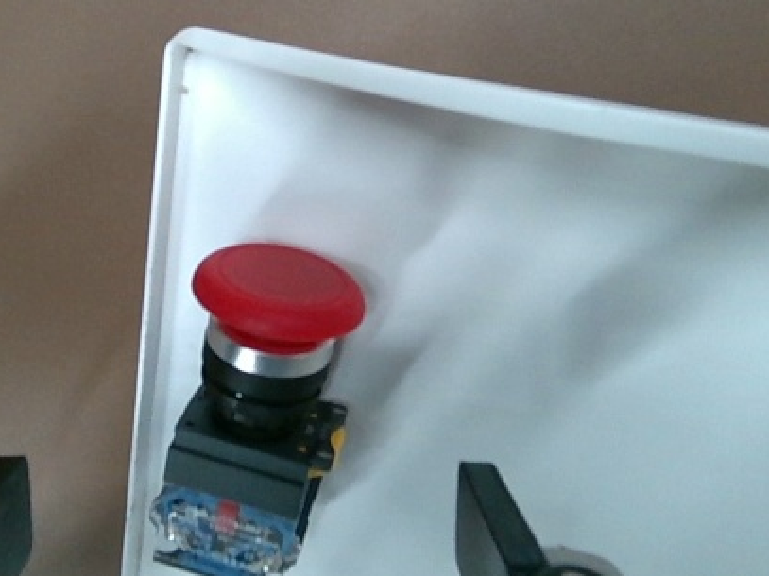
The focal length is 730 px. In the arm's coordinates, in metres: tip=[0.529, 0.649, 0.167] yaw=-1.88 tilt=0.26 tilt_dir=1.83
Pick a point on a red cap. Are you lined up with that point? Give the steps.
Red cap: pixel (278, 297)
Spot straight below the gripper: (259, 459)
Error right in the image ≈ 0.004 m
Error up in the image ≈ 0.039 m
Image right, in the arm's axes = (cos(yaw), sin(yaw)) = (cos(-1.88), sin(-1.88)) = (-0.304, -0.953)
Image up, in the arm's axes = (-sin(yaw), cos(yaw)) = (0.953, -0.304)
Move = error right * image right + error up * image up = 0.004 * (-0.304, -0.953) + 0.039 * (0.953, -0.304) = (0.036, -0.016) m
New position = tip + move = (0.529, 0.649) + (0.036, -0.016) = (0.565, 0.633) m
Length of the move = sqrt(0.036^2 + (-0.016)^2) = 0.039 m
Lined up (within 0.02 m)? 0.039 >= 0.02, so no
